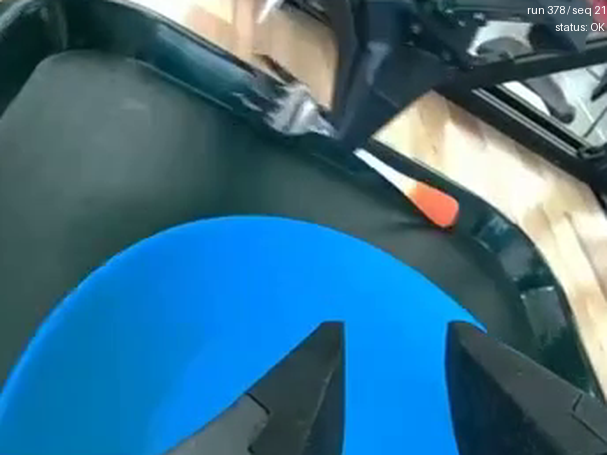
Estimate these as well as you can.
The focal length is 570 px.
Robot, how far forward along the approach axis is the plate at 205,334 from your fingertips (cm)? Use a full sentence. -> Along the tool axis, the plate at 205,334 sits beyond the tool tip by 9.7 centimetres.
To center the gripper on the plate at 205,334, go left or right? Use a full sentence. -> With the gripper as reference, the plate at 205,334 sits to the left.
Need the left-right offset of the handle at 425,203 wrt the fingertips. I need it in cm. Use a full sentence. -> The off-center distance of the handle at 425,203 from the gripper centerline is 4.0 centimetres right.
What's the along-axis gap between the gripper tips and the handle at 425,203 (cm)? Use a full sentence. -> In the gripper's forward direction, the gap from the tips to the handle at 425,203 measures 27.4 centimetres.
